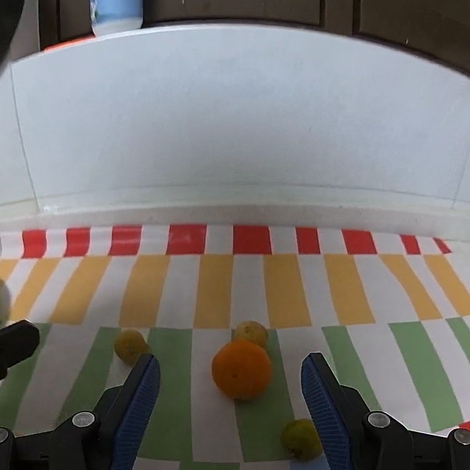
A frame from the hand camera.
To grasp the orange fruit at pixel [241, 364], the gripper must open about 39 mm.
The range from the camera to the yellowish fruit at pixel [300, 437] is 163 mm.
The orange fruit at pixel [241, 364] is at a depth of 191 mm.
